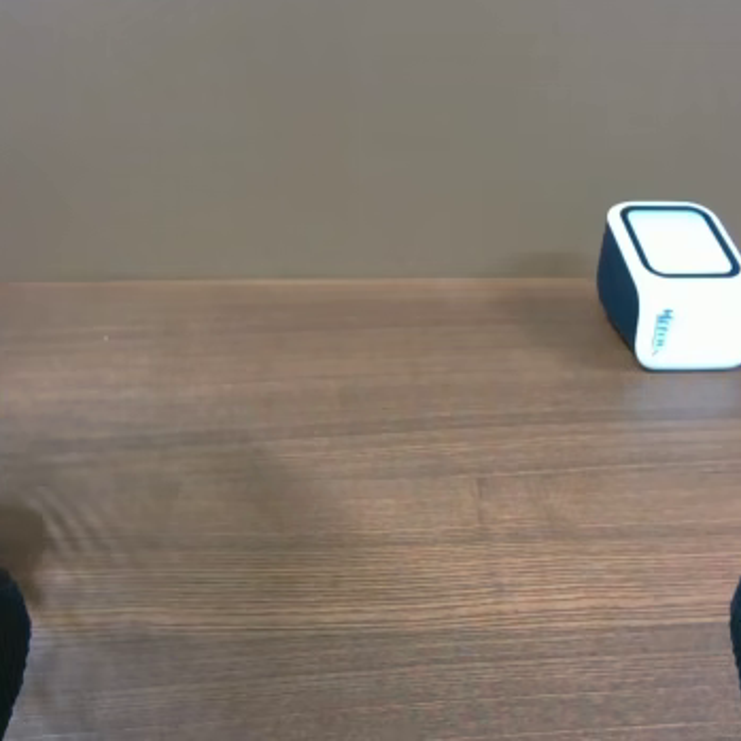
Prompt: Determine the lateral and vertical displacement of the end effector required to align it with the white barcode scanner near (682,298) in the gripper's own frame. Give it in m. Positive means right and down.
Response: (0.204, 0.097)

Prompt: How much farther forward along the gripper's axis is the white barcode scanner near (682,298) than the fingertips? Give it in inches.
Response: 14.7

